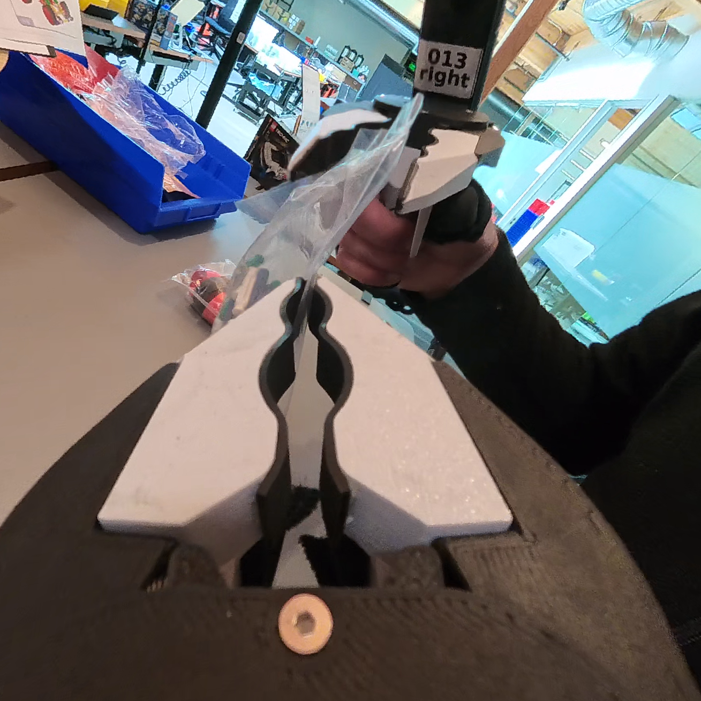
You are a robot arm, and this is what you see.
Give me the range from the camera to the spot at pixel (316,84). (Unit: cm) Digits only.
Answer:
211.0
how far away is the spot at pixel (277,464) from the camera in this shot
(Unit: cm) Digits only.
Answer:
7.3
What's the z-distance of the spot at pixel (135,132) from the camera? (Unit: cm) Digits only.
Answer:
54.4
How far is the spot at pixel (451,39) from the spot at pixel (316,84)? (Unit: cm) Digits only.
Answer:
220.9
